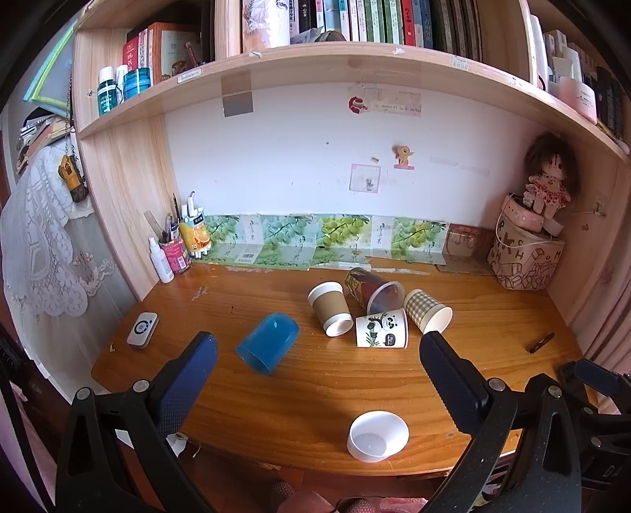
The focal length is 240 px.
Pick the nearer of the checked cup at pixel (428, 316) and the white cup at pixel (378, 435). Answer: The white cup.
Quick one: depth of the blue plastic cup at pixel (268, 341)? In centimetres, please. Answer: 36.5 cm.
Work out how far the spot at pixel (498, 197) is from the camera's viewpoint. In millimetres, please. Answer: 494 mm.
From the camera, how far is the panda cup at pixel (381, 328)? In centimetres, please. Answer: 37.1 cm.
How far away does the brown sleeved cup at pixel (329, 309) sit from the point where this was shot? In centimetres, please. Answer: 41.6 cm.
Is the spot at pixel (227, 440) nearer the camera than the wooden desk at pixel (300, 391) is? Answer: Yes.
